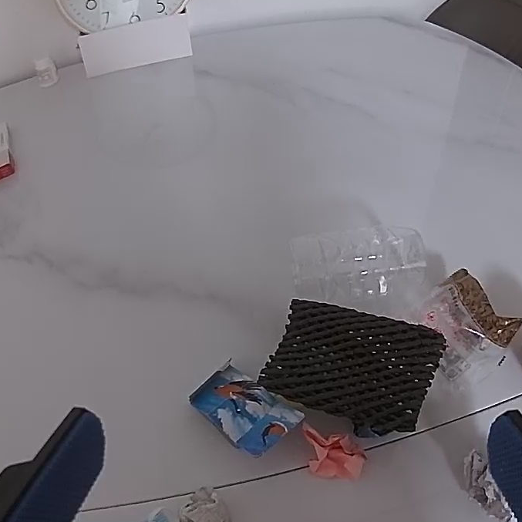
Would the claim 'the white card at (136, 48) sits to the left of the pink paper ball from the camera's view' be accurate? Format: JSON Answer: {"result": "yes"}
From the camera's viewpoint, on which side of the pink paper ball is the white card at (136, 48) not located: left or right? Format: JSON Answer: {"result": "right"}
Were the photo printed and hung upside down on a wall, which of the white card at (136, 48) or the pink paper ball would be seen nearer the floor? Format: JSON Answer: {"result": "the white card"}
Would a depth camera at this viewpoint give the white card at (136, 48) a greater depth reading than the pink paper ball? Format: JSON Answer: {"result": "yes"}
If rows were numbered upward starting from the bottom edge, which of the white card at (136, 48) or the pink paper ball would be in a lower-numbered row? Format: JSON Answer: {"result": "the pink paper ball"}
If the white card at (136, 48) and the pink paper ball were lined up directly in front of the lens without changing how far each is from it, which would stay fully visible, the white card at (136, 48) or the pink paper ball? Format: JSON Answer: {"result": "the pink paper ball"}
